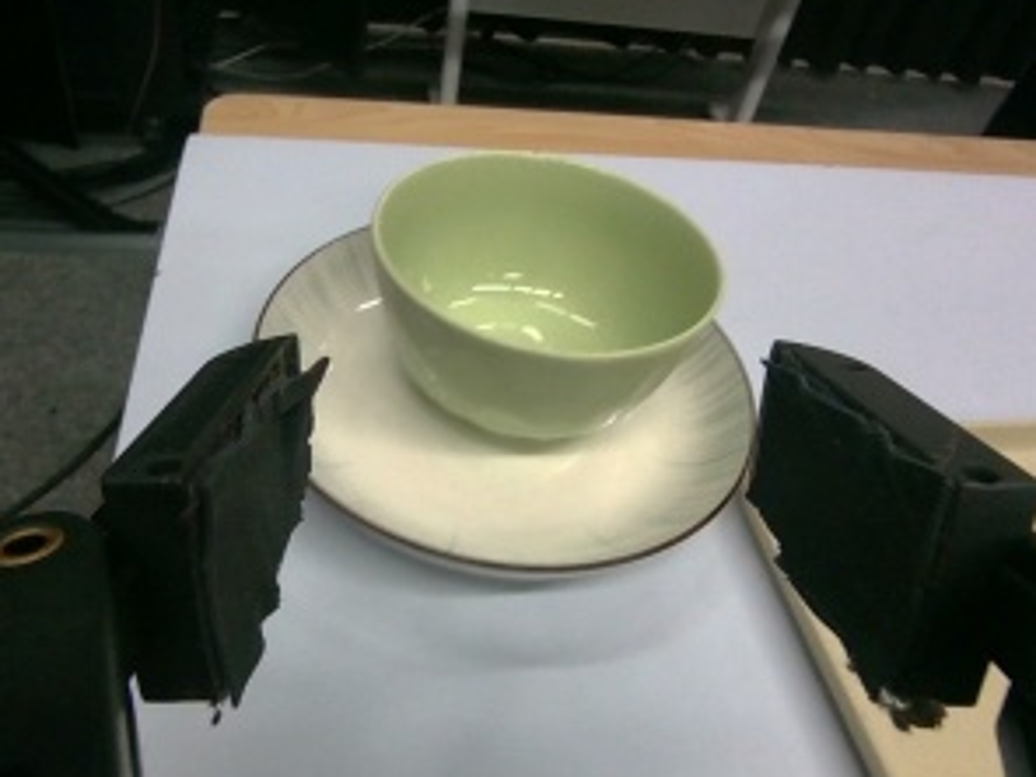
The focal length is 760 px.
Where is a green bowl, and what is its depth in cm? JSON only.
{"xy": [547, 285], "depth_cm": 32.0}
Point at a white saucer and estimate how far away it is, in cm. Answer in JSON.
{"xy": [509, 474], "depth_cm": 26.8}
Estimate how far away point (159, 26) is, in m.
1.35
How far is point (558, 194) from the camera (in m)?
0.31
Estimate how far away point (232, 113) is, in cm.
48.4
